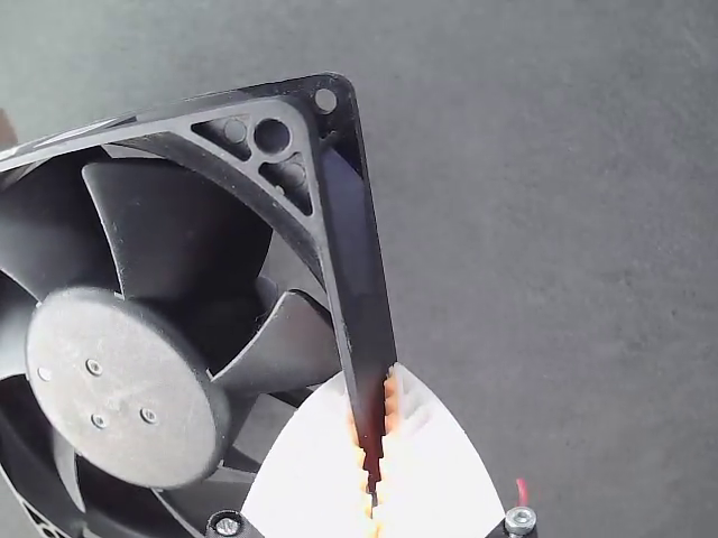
The straight-line distance between the surface at x=534, y=184 and the surface at x=473, y=113 is 5cm.
Measured from the camera, the surface at x=312, y=19 is 34cm away.
The camera is separated from the surface at x=534, y=184 by 30cm.
